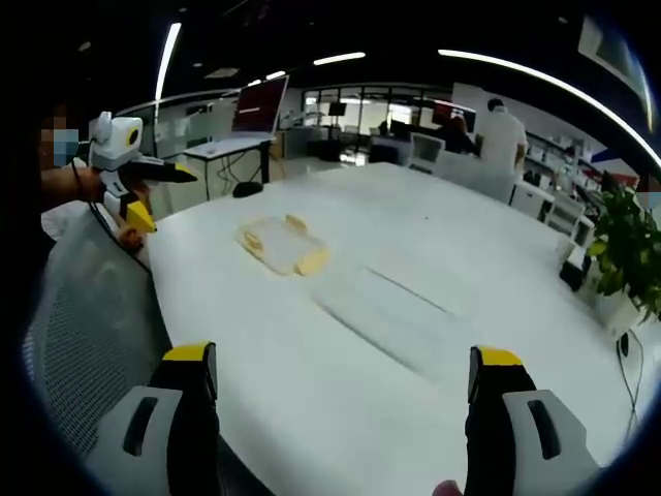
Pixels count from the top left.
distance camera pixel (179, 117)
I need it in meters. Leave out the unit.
3.543
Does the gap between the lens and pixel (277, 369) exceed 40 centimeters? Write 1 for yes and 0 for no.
0
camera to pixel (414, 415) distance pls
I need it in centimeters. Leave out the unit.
15.6
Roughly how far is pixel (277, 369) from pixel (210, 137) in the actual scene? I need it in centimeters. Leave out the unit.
606.4
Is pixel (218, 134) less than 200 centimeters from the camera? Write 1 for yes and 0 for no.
0
